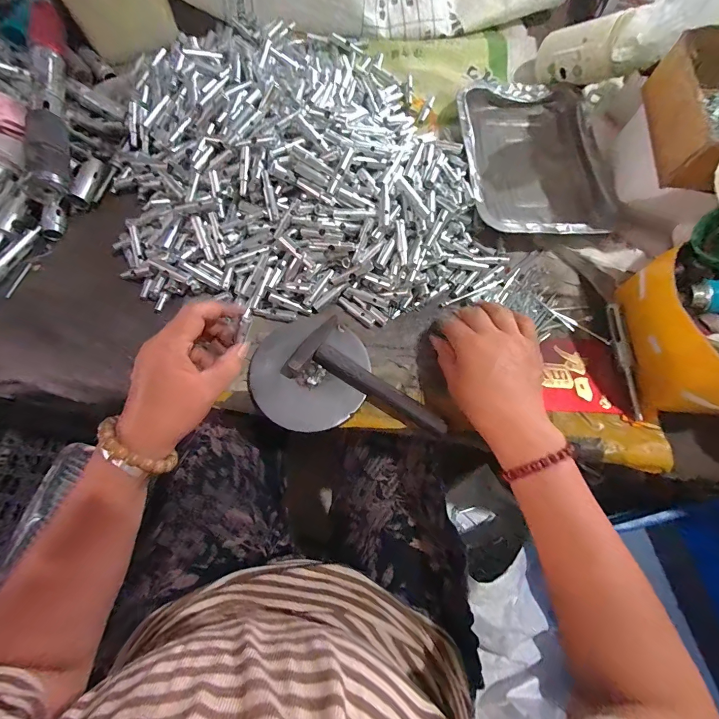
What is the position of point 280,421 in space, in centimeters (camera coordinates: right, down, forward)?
(-8.0, 6.3, 37.3)

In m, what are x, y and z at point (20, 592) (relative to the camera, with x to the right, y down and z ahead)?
(-0.269, 0.185, 0.291)

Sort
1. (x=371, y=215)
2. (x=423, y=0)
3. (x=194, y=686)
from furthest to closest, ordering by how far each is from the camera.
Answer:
(x=423, y=0), (x=371, y=215), (x=194, y=686)

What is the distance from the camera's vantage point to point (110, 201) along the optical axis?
1.584ft

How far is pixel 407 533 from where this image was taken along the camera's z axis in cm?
44.5

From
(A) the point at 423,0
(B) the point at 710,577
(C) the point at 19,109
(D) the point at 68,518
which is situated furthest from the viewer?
(B) the point at 710,577

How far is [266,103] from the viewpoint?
416mm

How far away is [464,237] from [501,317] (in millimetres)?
148

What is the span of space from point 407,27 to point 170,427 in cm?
69.1

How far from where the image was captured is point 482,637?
2.106ft

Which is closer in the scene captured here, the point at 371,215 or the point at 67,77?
the point at 371,215

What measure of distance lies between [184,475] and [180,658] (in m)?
0.213

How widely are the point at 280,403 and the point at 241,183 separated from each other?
25.3cm

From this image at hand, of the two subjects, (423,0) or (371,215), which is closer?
(371,215)

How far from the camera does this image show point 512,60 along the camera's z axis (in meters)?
0.575

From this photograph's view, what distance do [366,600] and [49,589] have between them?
287 millimetres

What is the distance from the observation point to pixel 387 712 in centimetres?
25.8

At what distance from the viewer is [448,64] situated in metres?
0.573

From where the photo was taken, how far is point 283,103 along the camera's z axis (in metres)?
0.426

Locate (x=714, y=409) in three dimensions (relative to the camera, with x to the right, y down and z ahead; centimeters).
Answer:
(35.1, 4.9, 36.2)

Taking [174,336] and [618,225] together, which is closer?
[174,336]

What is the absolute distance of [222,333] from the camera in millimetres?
353

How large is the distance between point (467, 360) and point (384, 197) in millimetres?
202
